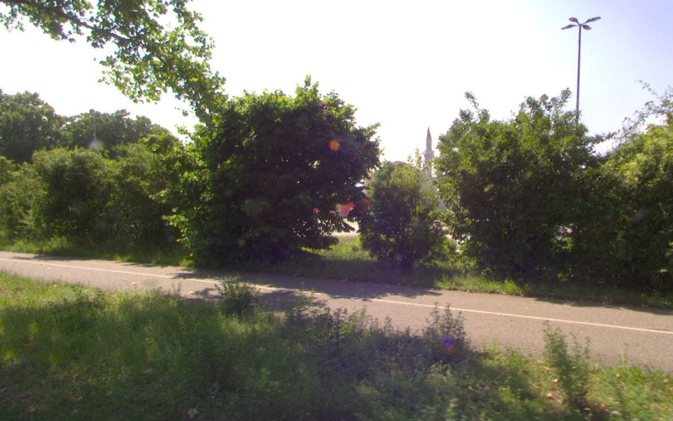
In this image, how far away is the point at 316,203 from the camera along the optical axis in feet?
41.4

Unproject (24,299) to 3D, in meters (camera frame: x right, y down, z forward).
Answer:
(-4.97, 1.37, 8.03)

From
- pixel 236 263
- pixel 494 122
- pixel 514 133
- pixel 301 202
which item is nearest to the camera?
pixel 514 133

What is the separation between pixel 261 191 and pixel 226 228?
4.87 ft

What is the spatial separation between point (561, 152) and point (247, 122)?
7.65 m

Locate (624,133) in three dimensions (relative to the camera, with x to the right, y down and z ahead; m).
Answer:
(4.99, -1.28, 7.63)

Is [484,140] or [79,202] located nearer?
[484,140]

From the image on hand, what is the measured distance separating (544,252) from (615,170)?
208 centimetres

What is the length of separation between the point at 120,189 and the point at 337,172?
27.4 ft

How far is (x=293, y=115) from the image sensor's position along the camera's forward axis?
12489 millimetres

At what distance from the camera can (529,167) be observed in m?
8.74

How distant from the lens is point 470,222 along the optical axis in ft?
32.0

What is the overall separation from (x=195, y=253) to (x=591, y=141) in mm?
11069

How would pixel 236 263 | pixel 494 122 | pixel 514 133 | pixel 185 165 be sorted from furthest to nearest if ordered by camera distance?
pixel 185 165
pixel 236 263
pixel 494 122
pixel 514 133

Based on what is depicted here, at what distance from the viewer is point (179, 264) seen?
14544 millimetres

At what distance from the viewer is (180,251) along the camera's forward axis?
16.0 metres

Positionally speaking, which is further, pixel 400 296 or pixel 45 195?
pixel 45 195

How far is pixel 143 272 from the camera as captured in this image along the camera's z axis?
1277cm

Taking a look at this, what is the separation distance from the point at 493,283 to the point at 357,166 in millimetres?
5410

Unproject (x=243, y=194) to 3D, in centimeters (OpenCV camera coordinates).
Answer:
(-275, -45, 1431)

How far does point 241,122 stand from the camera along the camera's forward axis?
42.0 ft

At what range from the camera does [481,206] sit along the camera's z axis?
9.84 metres

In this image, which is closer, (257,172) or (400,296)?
(400,296)
